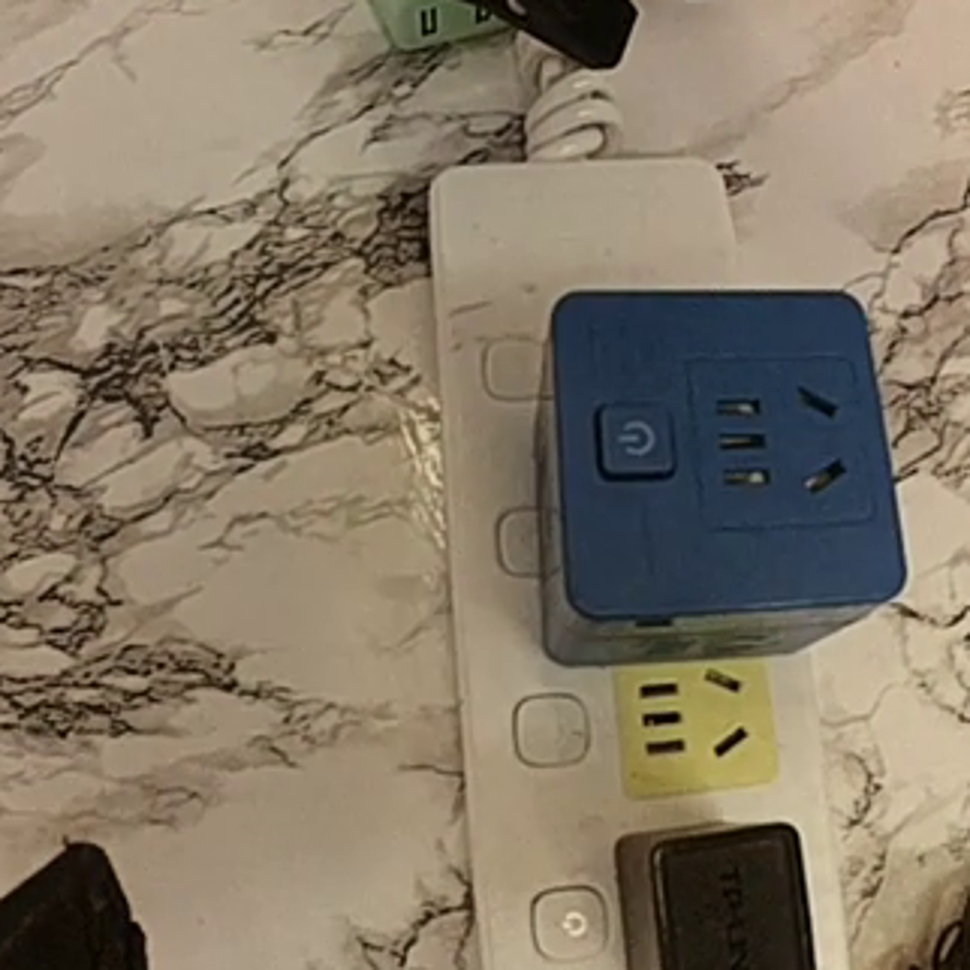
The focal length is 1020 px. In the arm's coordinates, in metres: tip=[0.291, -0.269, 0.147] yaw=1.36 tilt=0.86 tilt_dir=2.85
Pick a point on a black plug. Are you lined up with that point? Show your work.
Black plug: at (715, 902)
Going straight down, the gripper lands at: (515, 863)
Gap right in the picture: about 0.031 m
Gap up in the picture: about -0.006 m
Picture right, in the arm's axes = (cos(yaw), sin(yaw)) = (cos(1.36), sin(1.36)) = (0.209, 0.978)
Picture up, in the arm's axes = (-sin(yaw), cos(yaw)) = (-0.978, 0.209)
Move = gap right * picture right + gap up * picture up = 0.031 * (0.209, 0.978) + (-0.006) * (-0.978, 0.209) = (0.012, 0.029) m
Target = tip + move = (0.291, -0.269) + (0.012, 0.029) = (0.303, -0.240) m
Length of the move = sqrt(0.012^2 + 0.029^2) = 0.031 m
Lined up (within 0.02 m)? 0.031 >= 0.02, so no
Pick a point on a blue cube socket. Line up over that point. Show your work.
Blue cube socket: at (715, 459)
Going straight down, the gripper lands at: (515, 863)
Gap right in the picture: about 0.031 m
Gap up in the picture: about 0.068 m
Picture right, in the arm's axes = (cos(yaw), sin(yaw)) = (cos(1.36), sin(1.36)) = (0.209, 0.978)
Picture up, in the arm's axes = (-sin(yaw), cos(yaw)) = (-0.978, 0.209)
Move = gap right * picture right + gap up * picture up = 0.031 * (0.209, 0.978) + 0.068 * (-0.978, 0.209) = (-0.060, 0.045) m
Target = tip + move = (0.291, -0.269) + (-0.060, 0.045) = (0.231, -0.224) m
Length of the move = sqrt((-0.060)^2 + 0.045^2) = 0.075 m
Lined up already (within 0.02 m)? 0.075 >= 0.02, so no
